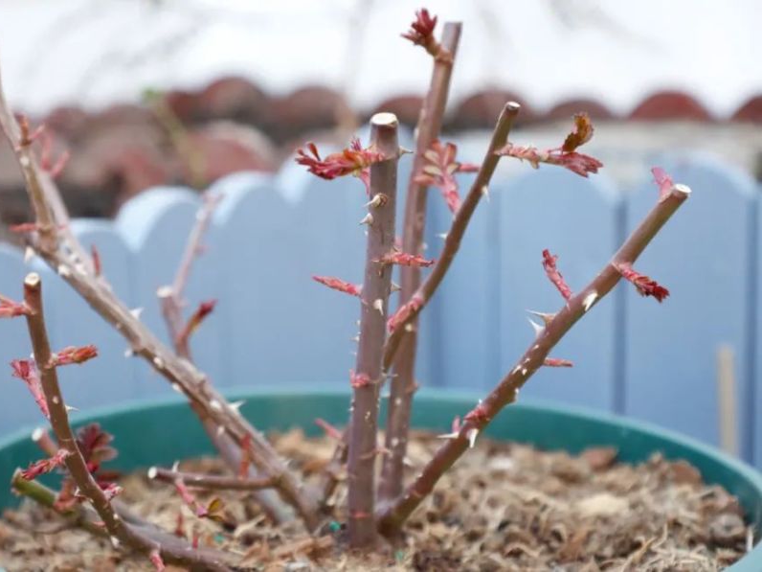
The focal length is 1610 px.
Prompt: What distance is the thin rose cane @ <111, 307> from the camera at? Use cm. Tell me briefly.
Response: I'd say 71.7 cm.

